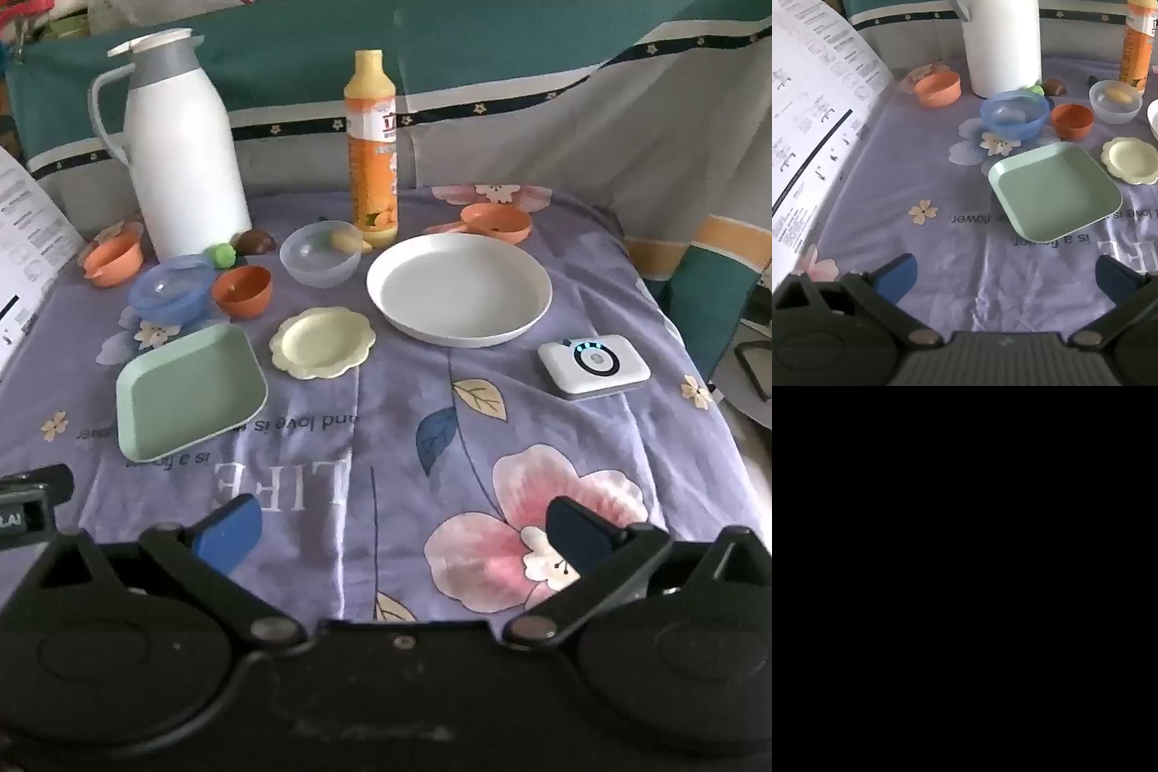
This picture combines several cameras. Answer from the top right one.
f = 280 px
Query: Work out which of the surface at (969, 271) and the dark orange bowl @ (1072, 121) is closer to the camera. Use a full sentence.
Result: Comparing how far the surface at (969, 271) and the dark orange bowl @ (1072, 121) are from the camera, the nearer is the surface at (969, 271).
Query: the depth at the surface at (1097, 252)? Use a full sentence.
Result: The depth of the surface at (1097, 252) is 10.6 inches.
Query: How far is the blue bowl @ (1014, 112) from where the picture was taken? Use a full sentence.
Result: The camera is separated from the blue bowl @ (1014, 112) by 18.0 inches.
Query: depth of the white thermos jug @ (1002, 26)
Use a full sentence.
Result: The z-distance from the camera to the white thermos jug @ (1002, 26) is 15.8 inches.
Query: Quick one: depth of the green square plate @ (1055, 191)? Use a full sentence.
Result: The distance between the lens and the green square plate @ (1055, 191) is 13.3 inches.
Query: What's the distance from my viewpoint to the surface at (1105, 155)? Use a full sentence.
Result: The distance between the lens and the surface at (1105, 155) is 13.9 inches.
